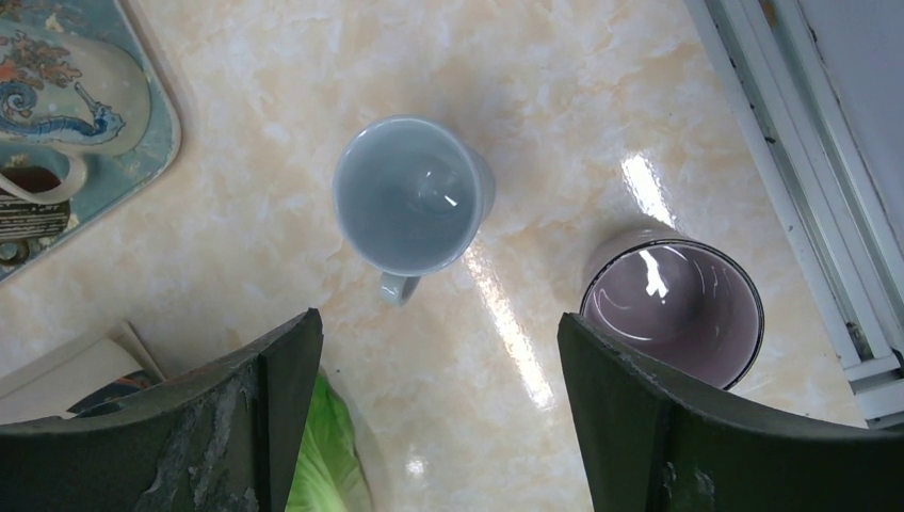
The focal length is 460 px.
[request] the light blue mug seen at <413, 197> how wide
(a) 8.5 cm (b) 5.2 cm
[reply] a
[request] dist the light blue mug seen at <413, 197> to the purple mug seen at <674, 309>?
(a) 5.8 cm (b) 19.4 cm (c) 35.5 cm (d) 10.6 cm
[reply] b
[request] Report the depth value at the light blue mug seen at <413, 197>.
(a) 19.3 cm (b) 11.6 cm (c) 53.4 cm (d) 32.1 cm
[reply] d
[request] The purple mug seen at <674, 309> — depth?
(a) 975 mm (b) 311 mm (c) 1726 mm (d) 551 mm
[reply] b
